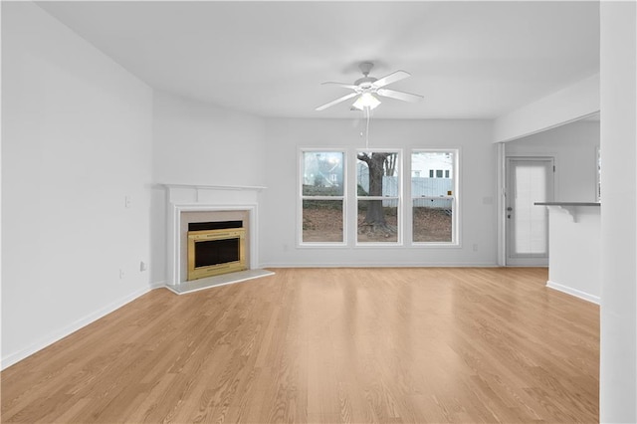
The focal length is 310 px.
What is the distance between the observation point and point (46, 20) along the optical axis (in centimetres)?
248

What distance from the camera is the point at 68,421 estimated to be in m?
1.56

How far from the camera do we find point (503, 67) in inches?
136

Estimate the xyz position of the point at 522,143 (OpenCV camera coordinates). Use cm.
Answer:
(371, -124, 565)

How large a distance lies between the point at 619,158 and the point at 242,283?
13.9ft

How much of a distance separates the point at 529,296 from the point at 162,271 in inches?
186

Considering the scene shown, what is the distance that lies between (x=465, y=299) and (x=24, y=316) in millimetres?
4112

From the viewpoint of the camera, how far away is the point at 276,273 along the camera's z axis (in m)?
5.02

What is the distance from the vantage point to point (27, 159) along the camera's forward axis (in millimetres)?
2295

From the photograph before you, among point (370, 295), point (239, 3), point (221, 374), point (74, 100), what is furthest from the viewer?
point (370, 295)

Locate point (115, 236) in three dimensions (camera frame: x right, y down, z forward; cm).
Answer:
(-220, 26, 336)

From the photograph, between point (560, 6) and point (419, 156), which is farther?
point (419, 156)

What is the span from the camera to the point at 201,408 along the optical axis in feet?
5.42

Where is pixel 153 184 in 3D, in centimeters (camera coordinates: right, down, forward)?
(-219, -36, 413)

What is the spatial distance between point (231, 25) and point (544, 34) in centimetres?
275

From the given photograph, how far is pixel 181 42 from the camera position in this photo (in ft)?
9.50

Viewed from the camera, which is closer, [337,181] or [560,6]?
[560,6]

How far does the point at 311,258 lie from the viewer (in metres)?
5.54

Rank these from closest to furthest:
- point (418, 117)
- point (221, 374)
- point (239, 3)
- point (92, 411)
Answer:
point (92, 411) < point (221, 374) < point (239, 3) < point (418, 117)

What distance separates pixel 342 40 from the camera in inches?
111

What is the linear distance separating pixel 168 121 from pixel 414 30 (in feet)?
11.0

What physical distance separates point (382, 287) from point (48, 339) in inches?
136

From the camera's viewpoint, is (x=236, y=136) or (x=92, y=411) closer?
(x=92, y=411)
